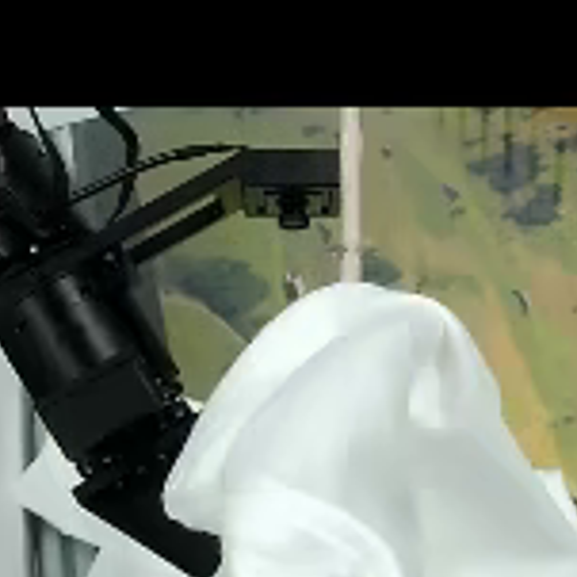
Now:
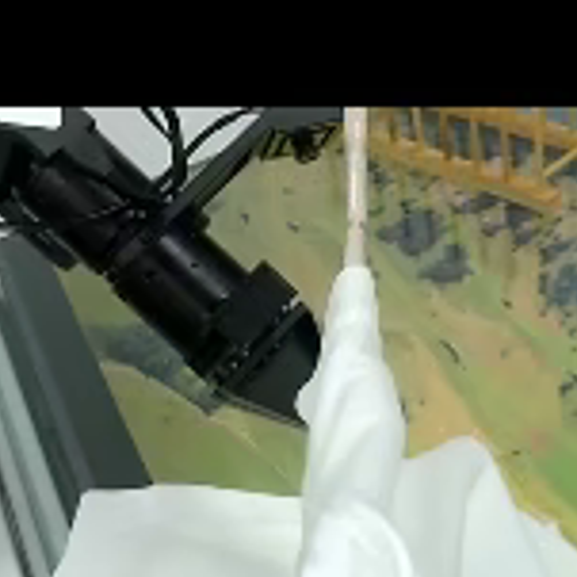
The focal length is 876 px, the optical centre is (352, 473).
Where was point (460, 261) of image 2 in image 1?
[550, 204]
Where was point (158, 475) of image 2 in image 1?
hidden
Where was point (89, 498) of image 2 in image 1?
hidden
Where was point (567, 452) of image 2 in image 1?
out of view
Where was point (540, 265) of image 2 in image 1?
out of view
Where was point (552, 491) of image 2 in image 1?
out of view
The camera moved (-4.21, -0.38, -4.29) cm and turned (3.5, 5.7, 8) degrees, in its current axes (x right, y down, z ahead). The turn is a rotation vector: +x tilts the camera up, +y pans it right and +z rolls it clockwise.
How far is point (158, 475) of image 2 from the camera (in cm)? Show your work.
In image 1: hidden, so can't triangulate
Depth by eye ≈ 68.2 cm
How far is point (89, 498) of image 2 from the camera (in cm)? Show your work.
In image 1: hidden, so can't triangulate
Depth by eye ≈ 66.1 cm
